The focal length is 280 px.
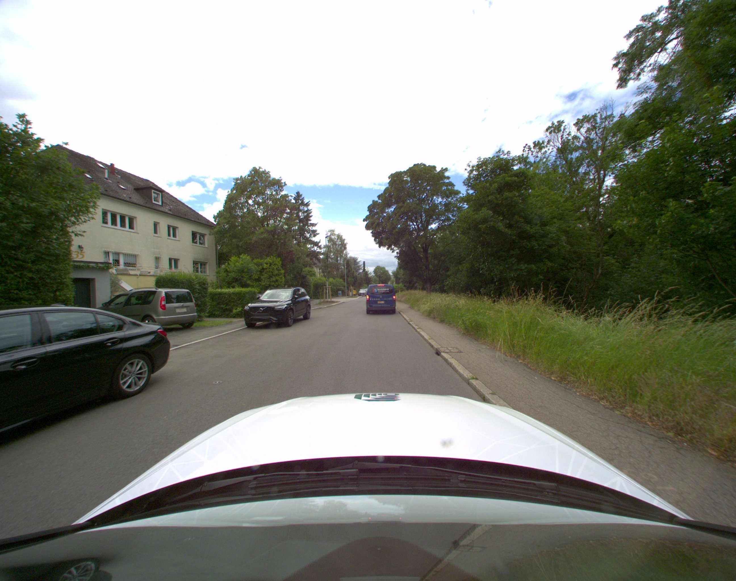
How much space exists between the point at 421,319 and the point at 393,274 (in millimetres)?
65956

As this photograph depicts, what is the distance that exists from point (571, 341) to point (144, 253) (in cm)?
2834

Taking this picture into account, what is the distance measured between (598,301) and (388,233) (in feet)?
78.6

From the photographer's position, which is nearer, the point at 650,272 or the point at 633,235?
the point at 633,235

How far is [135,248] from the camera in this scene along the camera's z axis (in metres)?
21.6

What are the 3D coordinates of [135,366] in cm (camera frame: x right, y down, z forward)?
(-370, 119, 429)

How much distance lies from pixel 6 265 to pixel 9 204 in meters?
1.64

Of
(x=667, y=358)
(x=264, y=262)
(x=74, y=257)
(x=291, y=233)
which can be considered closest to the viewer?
(x=667, y=358)

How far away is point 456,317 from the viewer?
1029cm

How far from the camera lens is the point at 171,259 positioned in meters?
24.9

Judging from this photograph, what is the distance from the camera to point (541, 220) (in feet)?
54.8

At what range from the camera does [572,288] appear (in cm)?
2226

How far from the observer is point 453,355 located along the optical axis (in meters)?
5.93

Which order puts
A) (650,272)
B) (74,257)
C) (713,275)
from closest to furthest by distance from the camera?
(74,257) → (713,275) → (650,272)

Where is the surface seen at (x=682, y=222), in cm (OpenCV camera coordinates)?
(945, -201, 841)

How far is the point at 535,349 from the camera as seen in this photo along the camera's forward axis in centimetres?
508

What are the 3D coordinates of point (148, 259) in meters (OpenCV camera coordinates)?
(-18.39, -2.38, 22.51)

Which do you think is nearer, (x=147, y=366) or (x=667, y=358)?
(x=667, y=358)

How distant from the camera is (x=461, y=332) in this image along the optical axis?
28.8ft

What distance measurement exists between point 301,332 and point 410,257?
2860 centimetres

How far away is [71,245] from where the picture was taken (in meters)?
9.15

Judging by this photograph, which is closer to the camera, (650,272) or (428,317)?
(428,317)

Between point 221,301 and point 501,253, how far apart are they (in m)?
16.6
